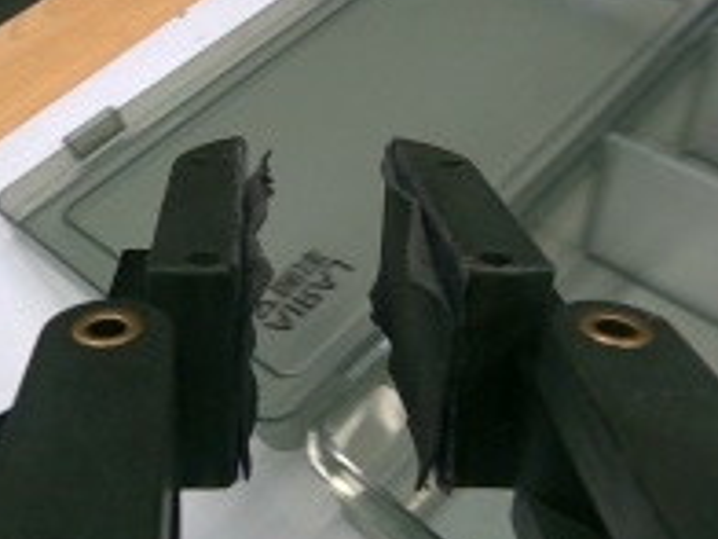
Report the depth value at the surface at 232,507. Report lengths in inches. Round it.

Roughly 7 in from the viewpoint.

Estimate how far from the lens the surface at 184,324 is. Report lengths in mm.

I'd say 78 mm.

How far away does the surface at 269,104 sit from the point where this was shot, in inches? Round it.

Around 10 in.

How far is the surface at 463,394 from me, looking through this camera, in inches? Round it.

I'd say 3 in.

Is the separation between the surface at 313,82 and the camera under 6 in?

no

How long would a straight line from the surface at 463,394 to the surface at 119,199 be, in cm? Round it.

My estimate is 18 cm.

